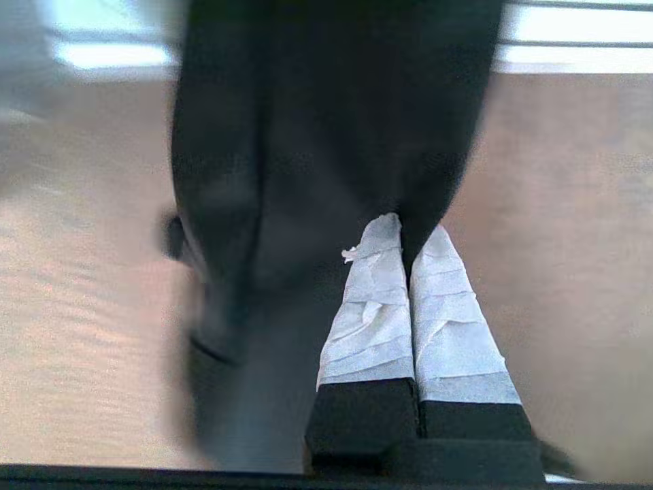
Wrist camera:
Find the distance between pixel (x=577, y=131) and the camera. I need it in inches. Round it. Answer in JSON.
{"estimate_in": 26}

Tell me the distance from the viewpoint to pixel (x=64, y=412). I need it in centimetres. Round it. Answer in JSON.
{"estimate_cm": 62}

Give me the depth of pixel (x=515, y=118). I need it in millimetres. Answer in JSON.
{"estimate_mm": 628}

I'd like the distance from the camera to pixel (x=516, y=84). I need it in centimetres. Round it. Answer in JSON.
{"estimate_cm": 61}

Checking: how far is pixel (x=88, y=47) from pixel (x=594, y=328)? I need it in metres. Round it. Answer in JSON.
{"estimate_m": 0.97}

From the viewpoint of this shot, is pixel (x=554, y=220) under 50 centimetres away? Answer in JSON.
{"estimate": false}

